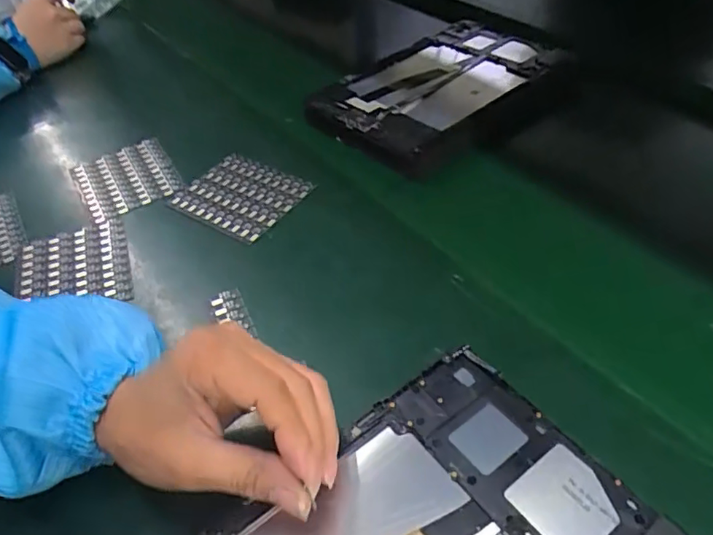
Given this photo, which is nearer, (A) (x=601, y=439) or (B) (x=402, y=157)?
(A) (x=601, y=439)

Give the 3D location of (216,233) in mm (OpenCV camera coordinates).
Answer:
(-114, -28, 454)

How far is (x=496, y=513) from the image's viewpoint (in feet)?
0.87

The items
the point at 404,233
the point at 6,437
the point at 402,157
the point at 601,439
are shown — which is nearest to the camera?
the point at 6,437

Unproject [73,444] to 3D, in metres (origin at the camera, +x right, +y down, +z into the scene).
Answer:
(-0.136, 0.085, 0.269)

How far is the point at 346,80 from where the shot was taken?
0.61 meters

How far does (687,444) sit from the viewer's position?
0.978ft

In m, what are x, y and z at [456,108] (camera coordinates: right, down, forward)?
(0.092, -0.146, 0.514)

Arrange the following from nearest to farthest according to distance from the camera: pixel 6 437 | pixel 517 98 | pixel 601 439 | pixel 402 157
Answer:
1. pixel 6 437
2. pixel 601 439
3. pixel 402 157
4. pixel 517 98

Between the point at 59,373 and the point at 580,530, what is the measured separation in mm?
258

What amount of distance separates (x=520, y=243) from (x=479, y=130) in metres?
0.16

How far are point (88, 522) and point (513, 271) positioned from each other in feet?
1.01

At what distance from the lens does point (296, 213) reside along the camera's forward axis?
0.46 metres

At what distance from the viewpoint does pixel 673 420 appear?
307 mm

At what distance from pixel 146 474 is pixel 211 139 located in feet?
1.73

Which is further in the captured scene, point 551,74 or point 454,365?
point 551,74

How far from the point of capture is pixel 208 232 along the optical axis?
45.8 centimetres

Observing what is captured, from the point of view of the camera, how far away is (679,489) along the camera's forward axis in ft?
0.92

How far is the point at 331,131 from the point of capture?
55.4 centimetres

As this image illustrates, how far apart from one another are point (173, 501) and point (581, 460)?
21.1 cm

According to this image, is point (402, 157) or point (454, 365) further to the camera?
point (402, 157)

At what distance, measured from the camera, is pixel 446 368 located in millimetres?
322

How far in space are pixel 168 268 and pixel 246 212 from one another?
0.08 metres
